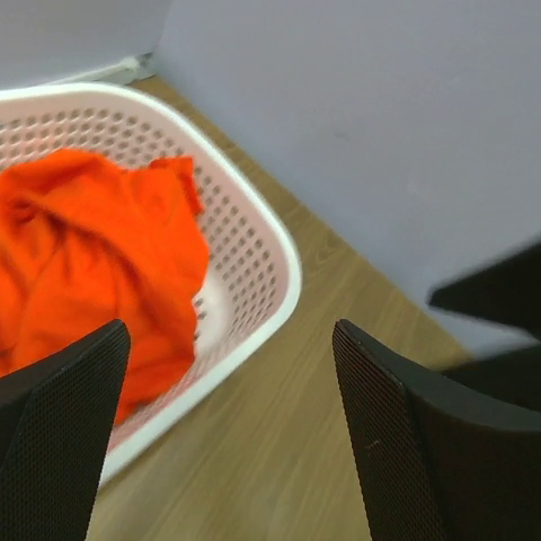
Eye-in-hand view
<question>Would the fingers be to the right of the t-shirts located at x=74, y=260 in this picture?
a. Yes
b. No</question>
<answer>a</answer>
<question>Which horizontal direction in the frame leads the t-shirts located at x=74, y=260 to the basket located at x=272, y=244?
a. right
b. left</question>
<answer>a</answer>
